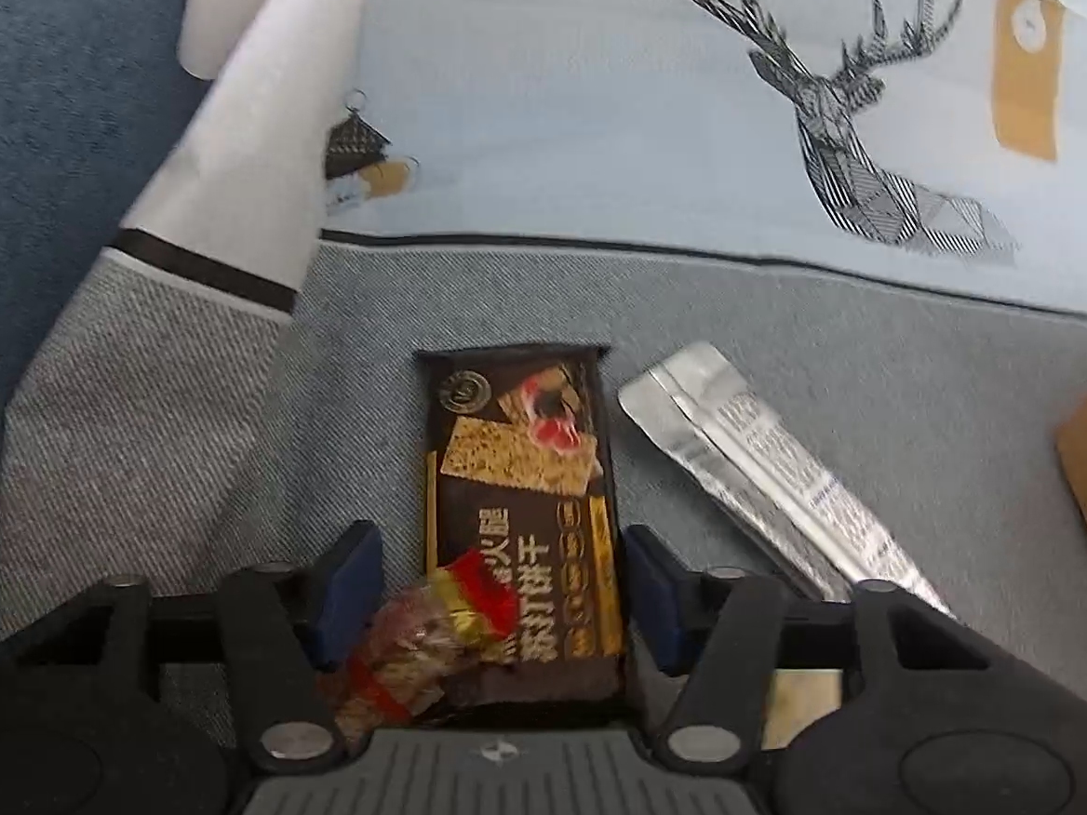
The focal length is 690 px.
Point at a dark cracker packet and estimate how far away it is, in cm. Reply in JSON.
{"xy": [515, 420], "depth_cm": 17.3}
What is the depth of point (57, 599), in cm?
9.8
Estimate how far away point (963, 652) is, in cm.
7.0
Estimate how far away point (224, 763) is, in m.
0.06
